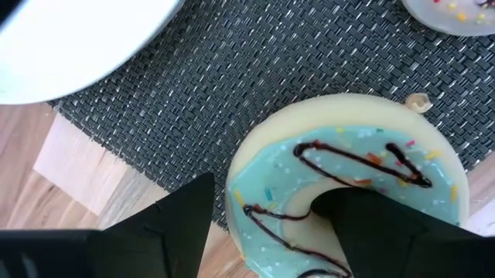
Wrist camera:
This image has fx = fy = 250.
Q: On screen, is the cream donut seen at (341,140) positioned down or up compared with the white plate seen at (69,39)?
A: Down.
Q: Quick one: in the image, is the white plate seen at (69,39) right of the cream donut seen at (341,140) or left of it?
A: Left.
